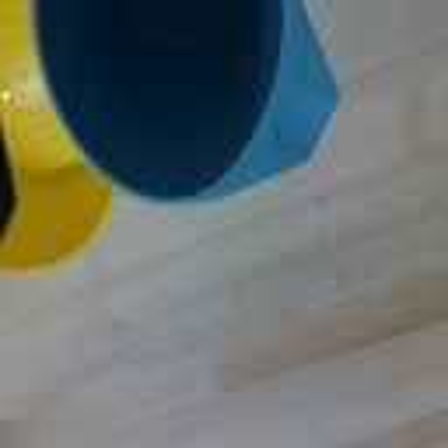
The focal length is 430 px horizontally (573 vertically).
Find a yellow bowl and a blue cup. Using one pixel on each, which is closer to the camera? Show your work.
Yellow bowl: at (61, 204), depth ≈ 24.1 cm
Blue cup: at (183, 103), depth ≈ 19.6 cm
Compare the depths: 19.6 < 24.1
Closer: blue cup
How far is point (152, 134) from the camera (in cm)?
17.2
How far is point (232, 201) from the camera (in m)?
0.270
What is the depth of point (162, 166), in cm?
16.0
